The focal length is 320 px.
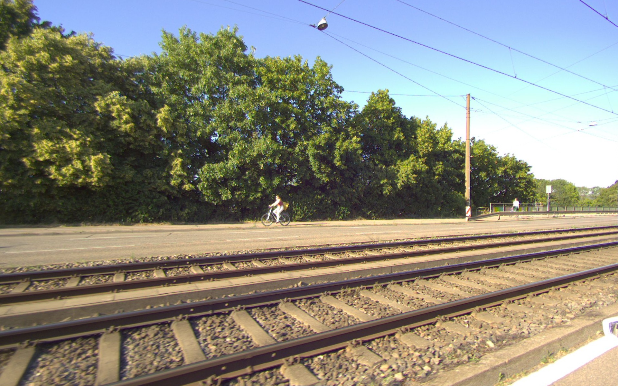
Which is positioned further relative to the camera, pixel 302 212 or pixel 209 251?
pixel 302 212

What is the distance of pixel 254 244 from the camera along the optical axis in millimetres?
10139

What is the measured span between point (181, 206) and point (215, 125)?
5.56m

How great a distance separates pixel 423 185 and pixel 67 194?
26.6 metres

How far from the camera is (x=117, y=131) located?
58.8 feet

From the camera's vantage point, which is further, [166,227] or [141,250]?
[166,227]

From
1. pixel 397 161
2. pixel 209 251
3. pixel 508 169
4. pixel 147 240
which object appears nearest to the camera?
pixel 209 251

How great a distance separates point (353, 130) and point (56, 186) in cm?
1887

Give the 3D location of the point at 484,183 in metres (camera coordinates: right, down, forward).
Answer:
(19.69, -1.30, 36.12)

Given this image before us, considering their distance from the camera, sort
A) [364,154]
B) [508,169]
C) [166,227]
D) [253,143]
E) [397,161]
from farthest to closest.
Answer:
[508,169]
[364,154]
[397,161]
[253,143]
[166,227]

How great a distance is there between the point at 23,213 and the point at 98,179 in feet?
14.7

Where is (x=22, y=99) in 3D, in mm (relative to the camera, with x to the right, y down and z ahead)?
(-16850, -5351, 18449)

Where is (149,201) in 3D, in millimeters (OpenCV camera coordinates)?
(-9582, 371, 18779)

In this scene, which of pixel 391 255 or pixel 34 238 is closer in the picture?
pixel 391 255

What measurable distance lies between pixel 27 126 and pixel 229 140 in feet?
37.3

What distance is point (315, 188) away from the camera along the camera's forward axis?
915 inches

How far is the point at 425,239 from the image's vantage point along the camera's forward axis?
34.0 feet

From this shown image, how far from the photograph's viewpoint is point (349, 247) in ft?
28.7

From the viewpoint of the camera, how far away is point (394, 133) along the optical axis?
90.8 feet

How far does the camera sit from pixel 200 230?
1639cm

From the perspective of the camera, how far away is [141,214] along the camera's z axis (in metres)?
18.3

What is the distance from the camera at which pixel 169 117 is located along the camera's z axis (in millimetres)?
19596

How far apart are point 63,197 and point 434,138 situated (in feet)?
105
